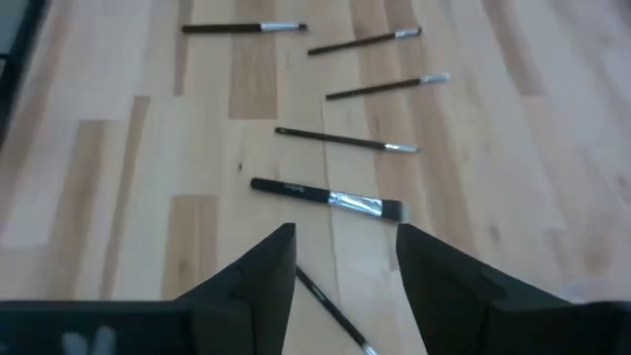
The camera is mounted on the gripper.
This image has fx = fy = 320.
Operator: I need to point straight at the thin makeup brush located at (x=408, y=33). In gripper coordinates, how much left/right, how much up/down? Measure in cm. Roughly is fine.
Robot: 9cm to the right; 8cm up.
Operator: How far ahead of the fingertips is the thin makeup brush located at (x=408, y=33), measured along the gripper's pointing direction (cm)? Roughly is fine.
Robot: 30cm.
